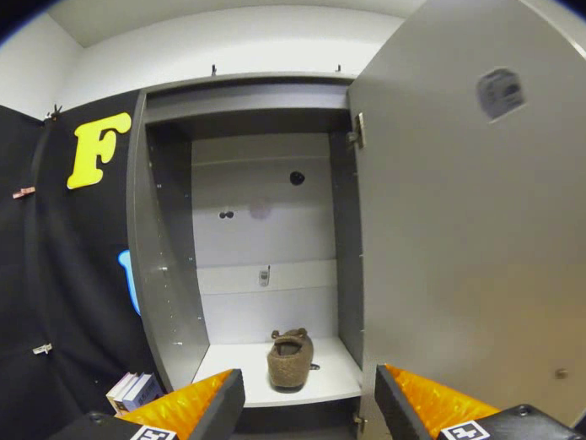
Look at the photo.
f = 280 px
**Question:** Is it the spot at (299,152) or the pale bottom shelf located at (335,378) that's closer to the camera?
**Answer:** The pale bottom shelf located at (335,378) is in front.

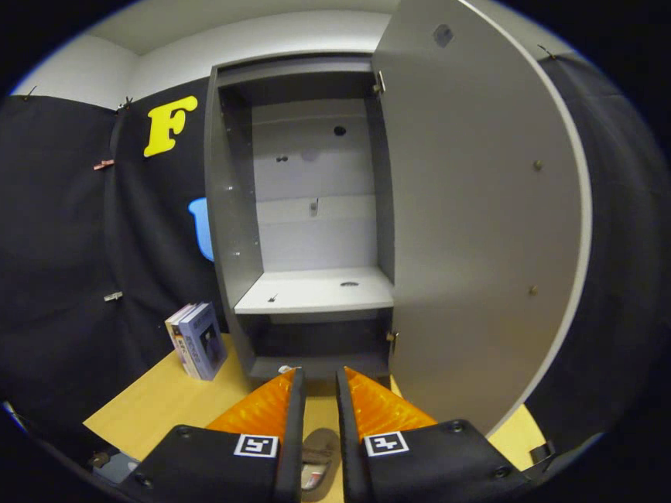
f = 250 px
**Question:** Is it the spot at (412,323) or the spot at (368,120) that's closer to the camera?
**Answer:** The spot at (412,323) is in front.

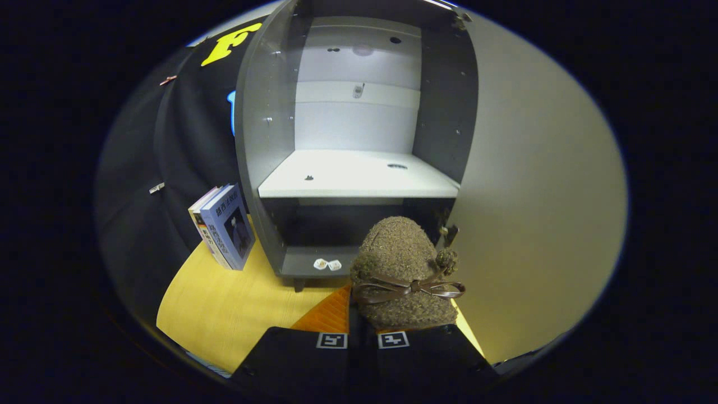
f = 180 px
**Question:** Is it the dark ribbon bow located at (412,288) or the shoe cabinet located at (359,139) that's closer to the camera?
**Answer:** The dark ribbon bow is in front.

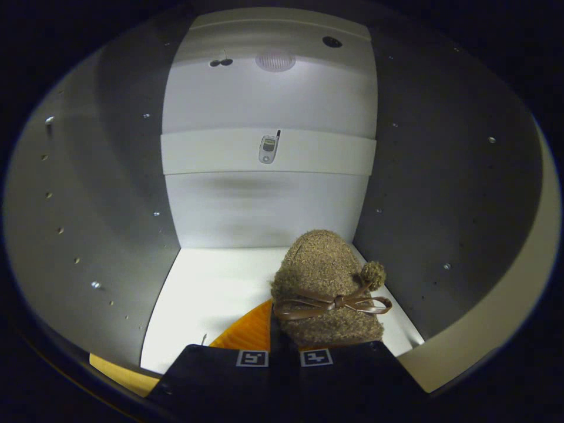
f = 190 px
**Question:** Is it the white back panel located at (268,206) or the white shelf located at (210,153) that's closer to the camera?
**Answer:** The white shelf is in front.

